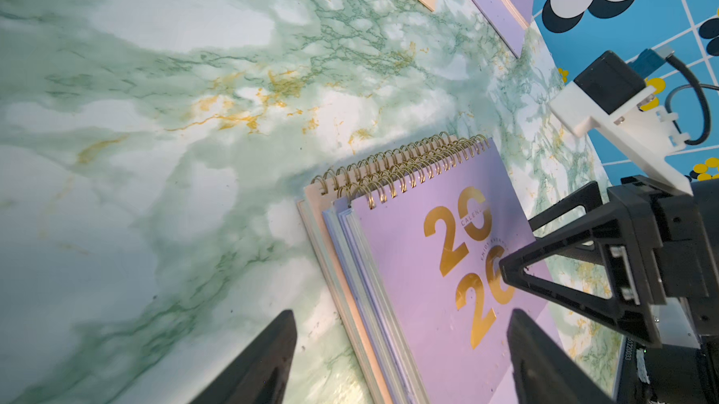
> Would the lilac calendar @ [441, 233] remain out ahead of the end effector after it moves 200 mm forward? Reply YES or NO.
NO.
> Looking at the image, is the lilac calendar @ [441, 233] situated on the gripper's left or right?
Right.
